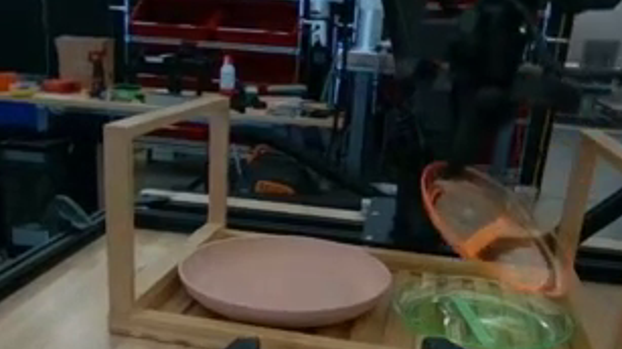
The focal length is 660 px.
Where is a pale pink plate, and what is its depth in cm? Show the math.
Position in the image: (294, 283)
Endpoints: (178, 275), (387, 288)
Apparent span = √((387 − 178)² + (288 − 275)²) = 209 px
Actual span ≈ 19.1 cm
Distance = focal length × actual span / apparent span = 660 × 19.1 / 209 = 60.3 cm
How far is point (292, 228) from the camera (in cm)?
82.5
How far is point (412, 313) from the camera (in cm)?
58.5
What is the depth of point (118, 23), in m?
3.789
